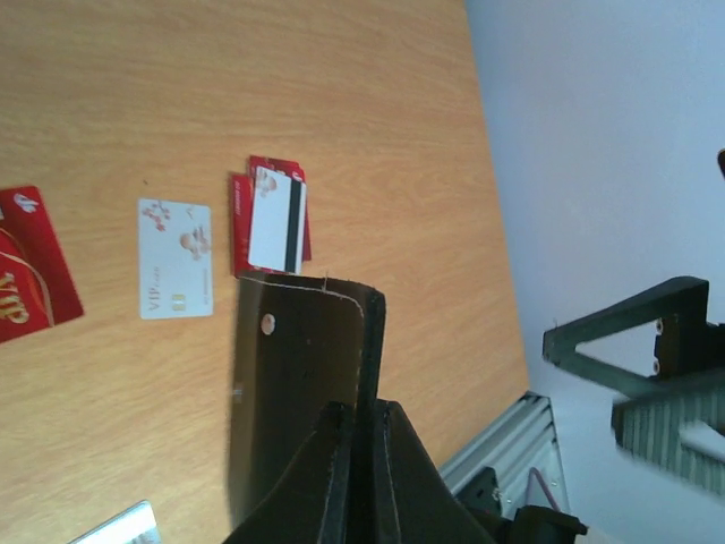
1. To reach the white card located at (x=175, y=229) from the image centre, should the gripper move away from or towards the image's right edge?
away from
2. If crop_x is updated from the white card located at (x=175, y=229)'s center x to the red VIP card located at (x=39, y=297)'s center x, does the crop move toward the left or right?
left
